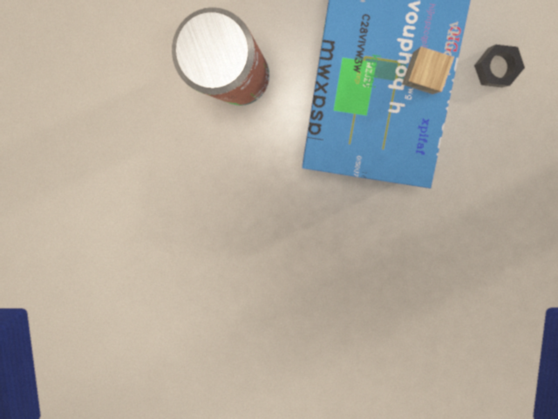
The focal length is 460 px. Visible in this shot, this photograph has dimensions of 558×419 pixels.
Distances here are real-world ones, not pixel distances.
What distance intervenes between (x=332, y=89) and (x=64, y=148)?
0.873 ft

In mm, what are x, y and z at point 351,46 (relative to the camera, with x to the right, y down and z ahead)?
(53, -118, 335)

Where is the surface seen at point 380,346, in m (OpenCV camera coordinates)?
(0.100, 0.136, 0.457)

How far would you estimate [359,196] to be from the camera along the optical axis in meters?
0.433

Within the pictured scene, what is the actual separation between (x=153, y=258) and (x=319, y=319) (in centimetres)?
17.3

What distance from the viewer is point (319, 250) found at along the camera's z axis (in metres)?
0.444

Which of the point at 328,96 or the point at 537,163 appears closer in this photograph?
the point at 328,96

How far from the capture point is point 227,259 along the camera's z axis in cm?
45.1

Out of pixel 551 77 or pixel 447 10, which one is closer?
pixel 447 10

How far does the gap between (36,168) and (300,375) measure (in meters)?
0.330

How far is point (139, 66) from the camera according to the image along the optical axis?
42.5 centimetres

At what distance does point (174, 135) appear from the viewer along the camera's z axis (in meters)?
0.433

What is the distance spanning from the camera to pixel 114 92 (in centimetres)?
43.0

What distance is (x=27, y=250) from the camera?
46.0 centimetres

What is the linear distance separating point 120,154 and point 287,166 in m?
0.158

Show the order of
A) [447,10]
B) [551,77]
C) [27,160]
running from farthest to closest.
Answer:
[27,160] → [551,77] → [447,10]

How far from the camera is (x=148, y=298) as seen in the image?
46.2cm
